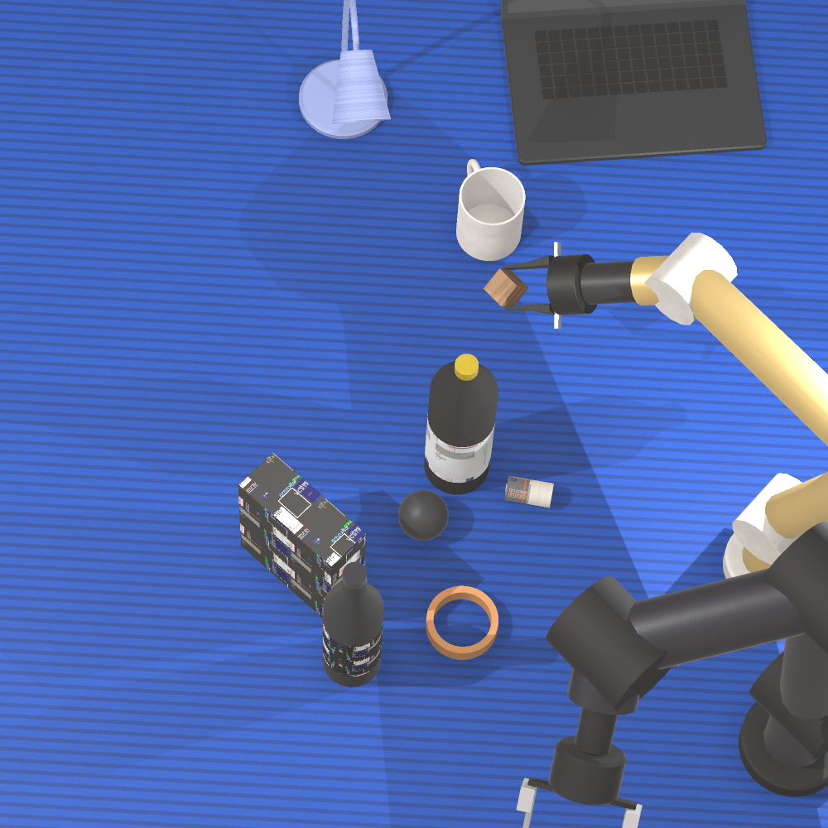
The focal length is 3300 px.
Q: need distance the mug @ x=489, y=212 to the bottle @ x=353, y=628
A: 75 cm.
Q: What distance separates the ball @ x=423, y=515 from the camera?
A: 432 cm.
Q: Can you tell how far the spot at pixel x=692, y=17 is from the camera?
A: 472 cm.
